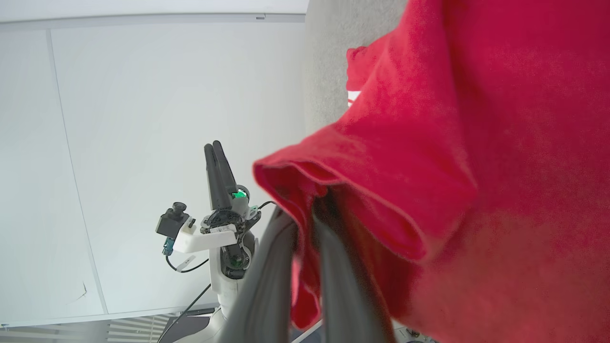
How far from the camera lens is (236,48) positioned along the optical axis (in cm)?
76.4

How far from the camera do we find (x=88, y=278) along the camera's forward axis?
82.6cm

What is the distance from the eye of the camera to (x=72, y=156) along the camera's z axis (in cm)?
74.1

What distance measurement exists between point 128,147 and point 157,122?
13.3cm

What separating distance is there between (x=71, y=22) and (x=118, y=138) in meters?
0.377

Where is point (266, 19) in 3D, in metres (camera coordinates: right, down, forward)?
(-0.124, -0.496, 0.763)

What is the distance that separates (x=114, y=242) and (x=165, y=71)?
0.631 meters

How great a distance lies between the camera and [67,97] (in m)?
0.706

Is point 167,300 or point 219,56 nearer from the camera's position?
point 219,56

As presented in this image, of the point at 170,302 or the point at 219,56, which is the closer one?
the point at 219,56

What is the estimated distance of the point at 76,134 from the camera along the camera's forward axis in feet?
2.394

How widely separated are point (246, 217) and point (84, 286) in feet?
3.185

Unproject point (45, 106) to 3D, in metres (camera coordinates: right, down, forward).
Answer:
(-0.824, -0.199, 0.695)

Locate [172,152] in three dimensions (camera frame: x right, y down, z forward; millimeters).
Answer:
(-449, -58, 786)

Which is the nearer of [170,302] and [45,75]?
[45,75]

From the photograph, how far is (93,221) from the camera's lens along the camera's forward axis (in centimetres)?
79.0

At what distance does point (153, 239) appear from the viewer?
83.7 centimetres

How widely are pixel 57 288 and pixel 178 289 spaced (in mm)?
448

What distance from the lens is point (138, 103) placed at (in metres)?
0.745

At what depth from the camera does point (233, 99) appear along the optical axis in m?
0.790

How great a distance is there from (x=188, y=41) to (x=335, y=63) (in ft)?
2.073
